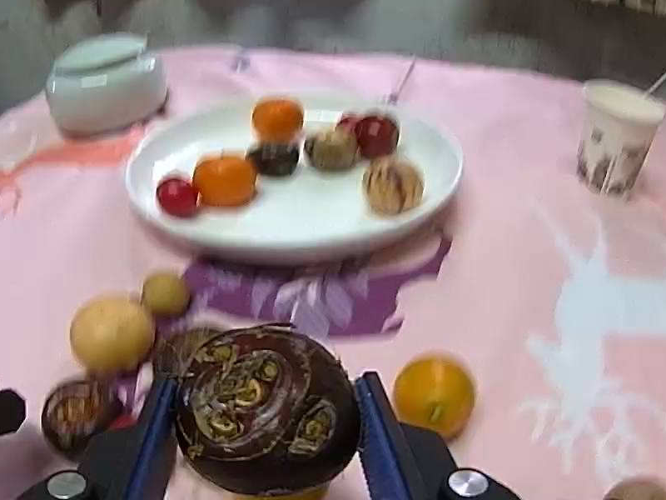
If the camera turned toward the orange tomato near (x=227, y=181) and badly overshot, from which edge of the view would the orange tomato near (x=227, y=181) leave, left or right?
right

If columns are counted from the image's left edge, is the tan round fruit near (x=111, y=332)'s column number minus the orange tomato near (x=227, y=181)'s positive or negative?
negative

Would a coin placed midway between the tan round fruit near (x=111, y=332) and the paper cup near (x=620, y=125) be on the right of the paper cup in the photo?
no

Sorting by position in the frame with the lowest in the image listed first, which of the paper cup or the tan round fruit near (x=111, y=332) comes first?
the tan round fruit

Suppose you tipped the photo onto its side so its top edge faced right. Which of the tan round fruit near (x=111, y=332) or the orange tomato near (x=227, y=181) would sit nearer the left edge?
the tan round fruit

From the middle of the image, which direction, left or right, should a sideways sweep go so that it meets the paper cup on its way to the border?
right

